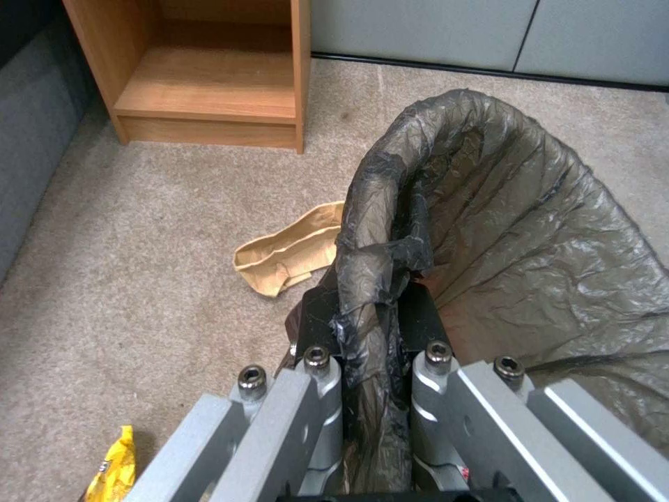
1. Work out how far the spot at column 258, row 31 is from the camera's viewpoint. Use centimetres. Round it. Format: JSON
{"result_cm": 86}
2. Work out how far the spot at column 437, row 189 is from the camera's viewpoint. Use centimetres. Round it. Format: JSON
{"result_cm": 17}
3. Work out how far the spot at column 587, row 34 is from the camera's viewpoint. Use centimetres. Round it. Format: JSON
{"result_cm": 86}
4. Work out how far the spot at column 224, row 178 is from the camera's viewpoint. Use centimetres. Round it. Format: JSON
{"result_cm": 70}
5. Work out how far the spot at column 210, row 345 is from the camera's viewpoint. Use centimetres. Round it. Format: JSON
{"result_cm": 53}
